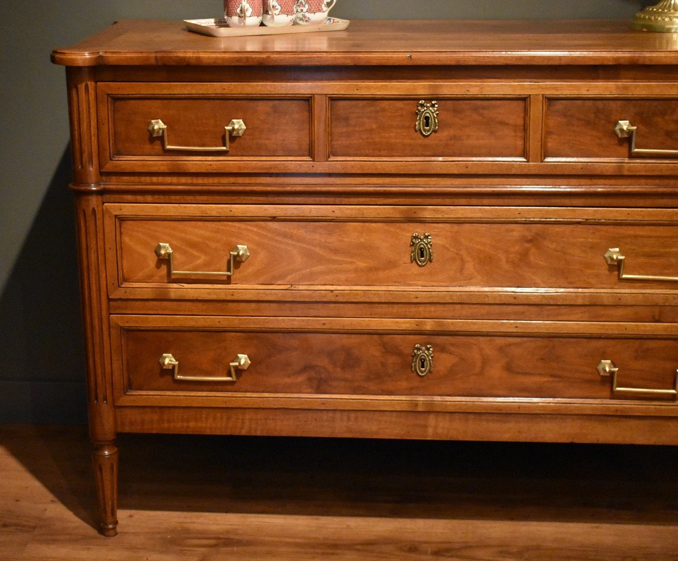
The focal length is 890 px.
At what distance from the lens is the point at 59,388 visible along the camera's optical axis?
8.87 feet

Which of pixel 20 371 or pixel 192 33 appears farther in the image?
pixel 20 371

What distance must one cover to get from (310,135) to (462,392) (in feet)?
2.16

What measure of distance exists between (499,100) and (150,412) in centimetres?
103

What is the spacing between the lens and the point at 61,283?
8.65 feet

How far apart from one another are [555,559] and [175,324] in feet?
3.36

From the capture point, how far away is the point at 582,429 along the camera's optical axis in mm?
1992

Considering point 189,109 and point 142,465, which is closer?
point 189,109

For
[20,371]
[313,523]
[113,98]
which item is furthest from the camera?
[20,371]

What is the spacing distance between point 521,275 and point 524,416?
12.9 inches

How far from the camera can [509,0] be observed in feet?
7.84

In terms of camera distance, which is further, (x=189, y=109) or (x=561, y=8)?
(x=561, y=8)

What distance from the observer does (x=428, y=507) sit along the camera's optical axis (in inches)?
89.3

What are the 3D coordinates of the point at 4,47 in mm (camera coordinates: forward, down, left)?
(2459, -641, 920)

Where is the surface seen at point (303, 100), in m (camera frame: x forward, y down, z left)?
(1.82, -0.37, 0.07)

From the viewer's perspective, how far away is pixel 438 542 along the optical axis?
6.97 ft

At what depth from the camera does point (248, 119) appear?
6.02 feet

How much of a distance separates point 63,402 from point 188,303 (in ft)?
3.18

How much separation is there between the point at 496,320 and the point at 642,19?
82cm

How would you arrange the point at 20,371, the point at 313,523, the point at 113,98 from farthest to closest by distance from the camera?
the point at 20,371 → the point at 313,523 → the point at 113,98

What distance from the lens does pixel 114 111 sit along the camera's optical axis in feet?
6.03

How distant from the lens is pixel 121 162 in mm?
1857

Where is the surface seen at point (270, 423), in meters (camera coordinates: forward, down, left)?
(2.02, 0.32, 0.15)
